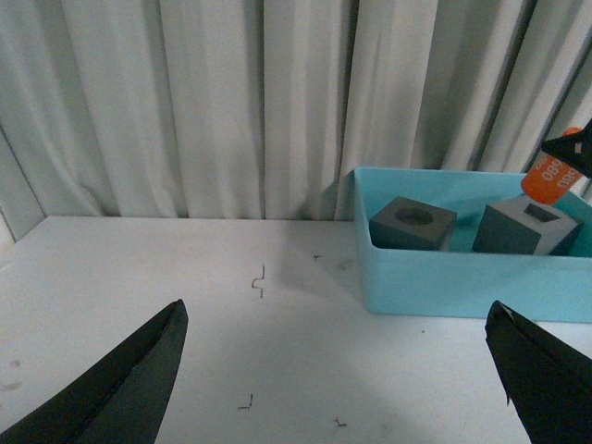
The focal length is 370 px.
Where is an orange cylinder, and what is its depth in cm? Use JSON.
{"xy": [553, 174], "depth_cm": 40.2}
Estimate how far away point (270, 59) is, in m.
0.492
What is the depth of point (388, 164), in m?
0.602
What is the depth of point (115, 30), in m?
0.475
